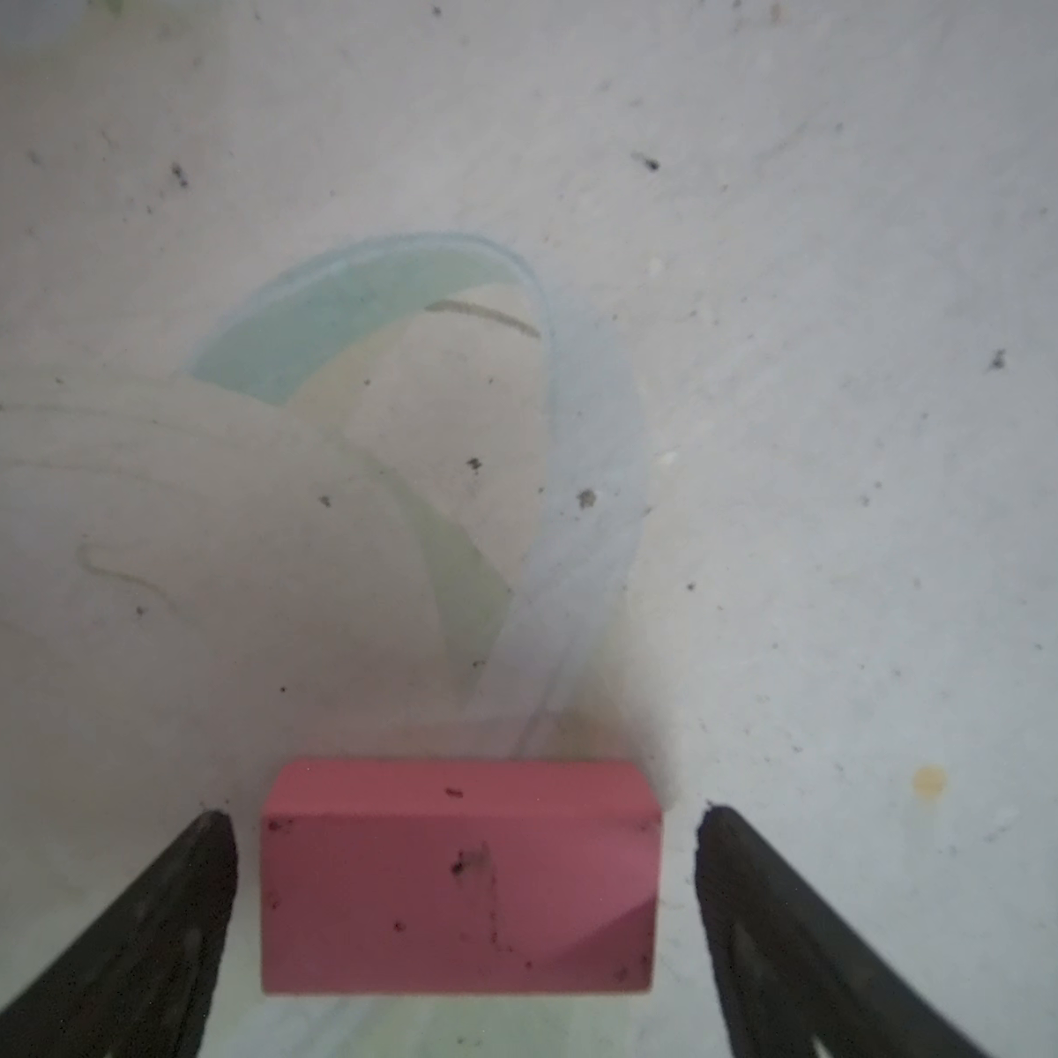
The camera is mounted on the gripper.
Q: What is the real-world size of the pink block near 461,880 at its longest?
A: 0.060 m
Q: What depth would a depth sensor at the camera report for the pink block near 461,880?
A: 0.091 m
